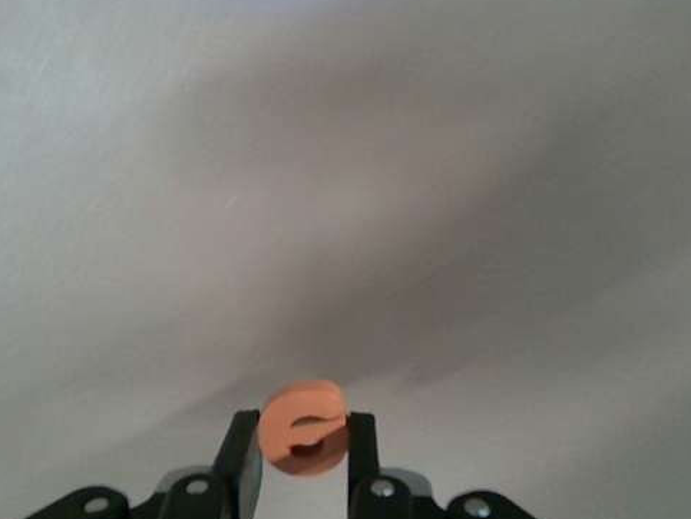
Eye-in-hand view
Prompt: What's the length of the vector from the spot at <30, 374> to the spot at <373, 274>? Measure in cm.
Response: about 11.9 centimetres

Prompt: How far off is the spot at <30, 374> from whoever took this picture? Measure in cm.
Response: about 18.5 centimetres

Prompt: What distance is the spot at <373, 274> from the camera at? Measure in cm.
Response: about 18.6 centimetres

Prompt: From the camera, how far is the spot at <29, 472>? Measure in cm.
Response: about 19.6 centimetres

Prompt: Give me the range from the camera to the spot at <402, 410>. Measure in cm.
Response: about 20.4 centimetres

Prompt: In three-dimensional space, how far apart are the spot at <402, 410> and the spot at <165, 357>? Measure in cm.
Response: about 8.6 centimetres

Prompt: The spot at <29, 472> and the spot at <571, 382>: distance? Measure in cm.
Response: about 19.9 centimetres

